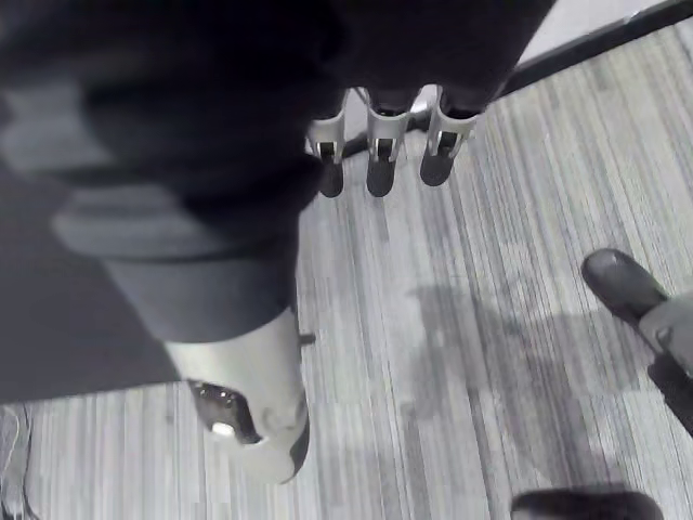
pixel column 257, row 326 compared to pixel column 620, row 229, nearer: pixel column 257, row 326
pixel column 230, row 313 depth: 7.1 centimeters
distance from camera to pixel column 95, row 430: 110.3 centimeters
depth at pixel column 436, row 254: 65.5 centimeters
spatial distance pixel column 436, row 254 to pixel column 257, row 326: 62.3 centimeters
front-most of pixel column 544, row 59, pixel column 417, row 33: pixel column 417, row 33
